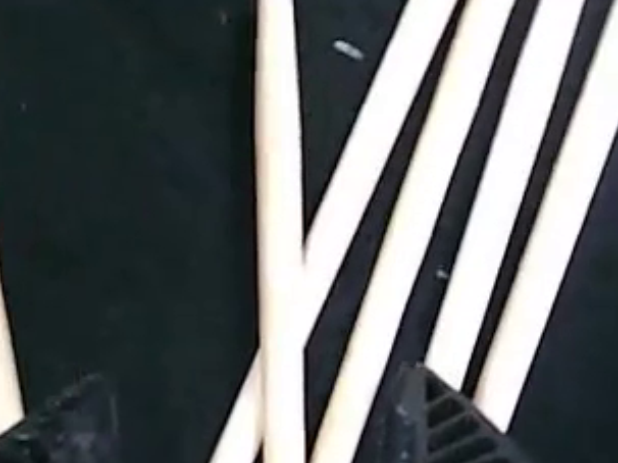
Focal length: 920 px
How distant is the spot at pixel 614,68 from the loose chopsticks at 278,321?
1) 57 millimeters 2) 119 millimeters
1
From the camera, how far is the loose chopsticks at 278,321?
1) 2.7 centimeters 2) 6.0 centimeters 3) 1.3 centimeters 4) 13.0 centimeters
4
